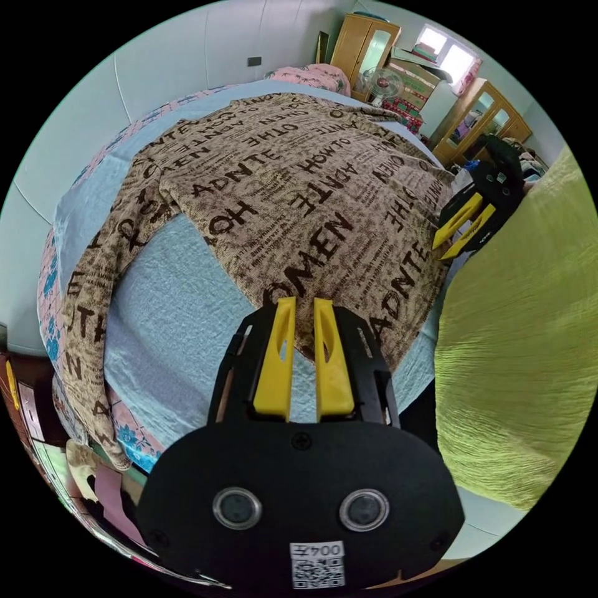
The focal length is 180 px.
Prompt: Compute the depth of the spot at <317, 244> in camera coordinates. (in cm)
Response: That's 27.1cm.

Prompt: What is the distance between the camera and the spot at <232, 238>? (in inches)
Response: About 9.2in.

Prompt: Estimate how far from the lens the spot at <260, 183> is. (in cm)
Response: Roughly 28.8cm.

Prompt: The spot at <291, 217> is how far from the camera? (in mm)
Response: Approximately 277mm.

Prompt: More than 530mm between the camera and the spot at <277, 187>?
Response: no

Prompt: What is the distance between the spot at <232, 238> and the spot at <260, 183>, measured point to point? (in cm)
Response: Best guess: 14.9cm.

